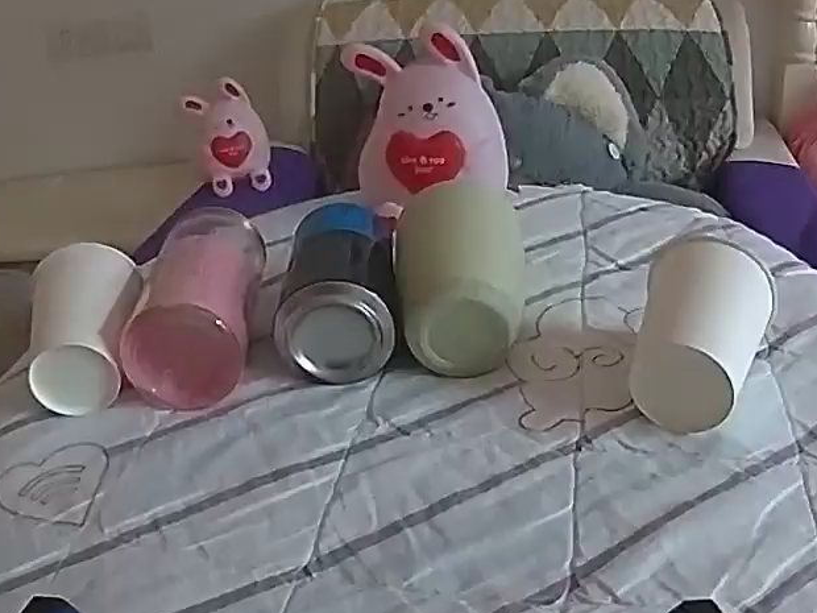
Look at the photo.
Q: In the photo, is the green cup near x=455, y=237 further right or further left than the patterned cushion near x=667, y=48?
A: left
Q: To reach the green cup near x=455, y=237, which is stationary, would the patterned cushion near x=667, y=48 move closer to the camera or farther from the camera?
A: closer
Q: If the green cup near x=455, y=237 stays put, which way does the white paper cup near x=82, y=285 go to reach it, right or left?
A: right
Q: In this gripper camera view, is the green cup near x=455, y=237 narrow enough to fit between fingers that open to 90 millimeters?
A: Yes.
